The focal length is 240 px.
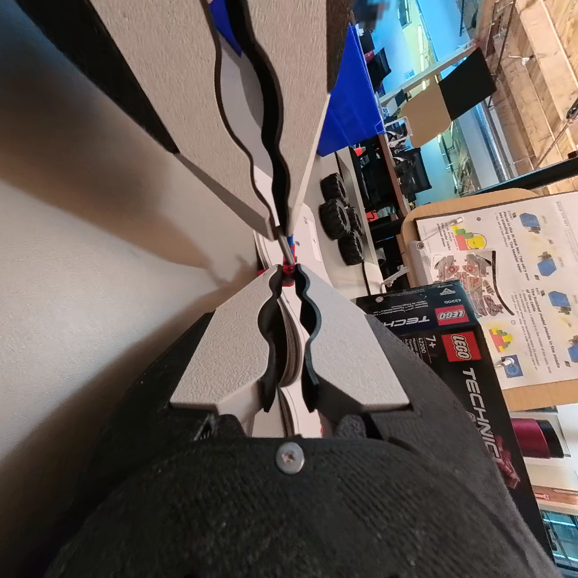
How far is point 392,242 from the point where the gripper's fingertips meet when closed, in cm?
167.3

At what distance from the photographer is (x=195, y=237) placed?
0.14 m

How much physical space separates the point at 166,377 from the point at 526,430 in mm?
609

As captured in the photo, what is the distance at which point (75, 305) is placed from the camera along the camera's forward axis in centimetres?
8.9

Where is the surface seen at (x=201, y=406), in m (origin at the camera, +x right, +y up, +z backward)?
(-0.023, -0.031, -0.063)

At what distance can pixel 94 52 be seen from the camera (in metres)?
0.06

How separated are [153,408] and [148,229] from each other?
9.0 centimetres

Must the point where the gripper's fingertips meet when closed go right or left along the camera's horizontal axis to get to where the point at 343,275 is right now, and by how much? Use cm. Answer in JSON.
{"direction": "right", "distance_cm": 8.3}

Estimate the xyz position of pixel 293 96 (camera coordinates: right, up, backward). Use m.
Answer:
(0.002, 0.067, -0.085)

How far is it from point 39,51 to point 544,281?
0.58 m

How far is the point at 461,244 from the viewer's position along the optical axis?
0.40 m

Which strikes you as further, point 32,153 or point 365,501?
point 32,153

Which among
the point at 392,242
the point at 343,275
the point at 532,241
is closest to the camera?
the point at 343,275

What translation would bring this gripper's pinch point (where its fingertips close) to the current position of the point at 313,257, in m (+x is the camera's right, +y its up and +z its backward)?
(0.028, 0.022, -0.126)

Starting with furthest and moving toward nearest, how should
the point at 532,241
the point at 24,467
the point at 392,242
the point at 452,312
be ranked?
the point at 392,242, the point at 532,241, the point at 452,312, the point at 24,467

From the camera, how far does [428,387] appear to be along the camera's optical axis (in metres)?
0.07

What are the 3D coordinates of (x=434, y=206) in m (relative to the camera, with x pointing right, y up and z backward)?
(0.249, 0.142, -0.416)

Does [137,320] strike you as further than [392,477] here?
Yes

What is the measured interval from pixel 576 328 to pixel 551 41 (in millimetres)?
6782

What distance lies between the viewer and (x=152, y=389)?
67 mm

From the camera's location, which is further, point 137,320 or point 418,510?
point 137,320

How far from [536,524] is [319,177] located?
0.47m

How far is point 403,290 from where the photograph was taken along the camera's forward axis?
13.87 inches

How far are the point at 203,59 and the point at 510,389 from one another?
0.51 metres

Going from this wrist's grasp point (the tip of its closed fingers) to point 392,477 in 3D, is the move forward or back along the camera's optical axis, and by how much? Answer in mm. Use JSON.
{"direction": "back", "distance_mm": 106}

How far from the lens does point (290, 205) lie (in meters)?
0.11

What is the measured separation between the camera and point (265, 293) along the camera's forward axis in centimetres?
10.6
